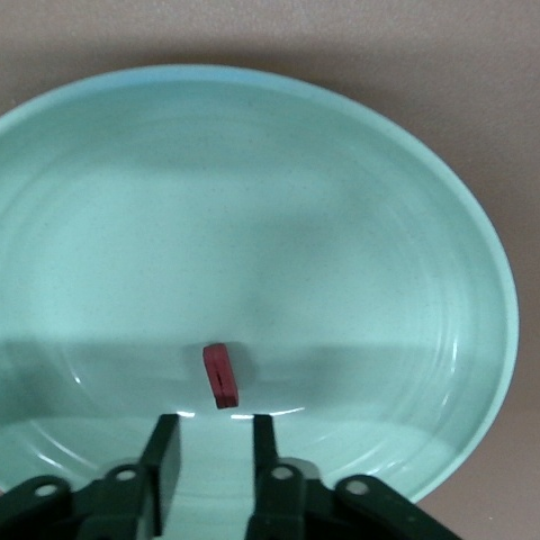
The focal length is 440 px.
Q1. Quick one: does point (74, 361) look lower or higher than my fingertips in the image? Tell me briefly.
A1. Point (74, 361) is higher in the image.

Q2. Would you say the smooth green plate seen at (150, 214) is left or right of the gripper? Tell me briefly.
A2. I'd say left.

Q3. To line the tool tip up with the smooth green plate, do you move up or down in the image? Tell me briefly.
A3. Go up to aim at the smooth green plate.

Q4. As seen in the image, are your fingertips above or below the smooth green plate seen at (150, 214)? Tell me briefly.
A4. The fingertips appear below the smooth green plate seen at (150, 214) in the image.

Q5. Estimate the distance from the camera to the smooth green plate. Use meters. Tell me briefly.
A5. Close to 0.136 m.

